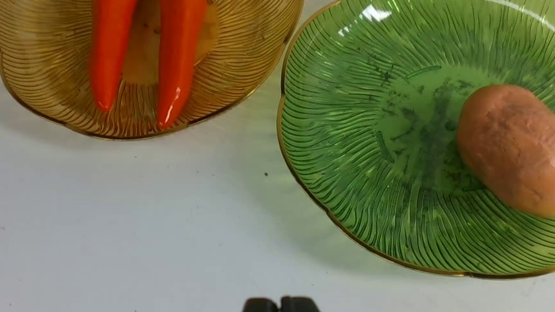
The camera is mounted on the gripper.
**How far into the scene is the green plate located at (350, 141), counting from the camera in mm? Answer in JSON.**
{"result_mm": 443}

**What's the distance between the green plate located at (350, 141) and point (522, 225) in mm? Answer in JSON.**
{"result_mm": 131}

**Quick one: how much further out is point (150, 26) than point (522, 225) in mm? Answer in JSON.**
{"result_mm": 115}

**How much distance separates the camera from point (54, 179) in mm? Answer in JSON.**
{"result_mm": 461}

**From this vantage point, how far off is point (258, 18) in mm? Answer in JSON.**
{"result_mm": 499}

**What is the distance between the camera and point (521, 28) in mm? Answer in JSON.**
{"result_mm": 458}

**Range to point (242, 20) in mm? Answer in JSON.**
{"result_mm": 504}

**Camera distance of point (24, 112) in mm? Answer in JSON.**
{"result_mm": 495}

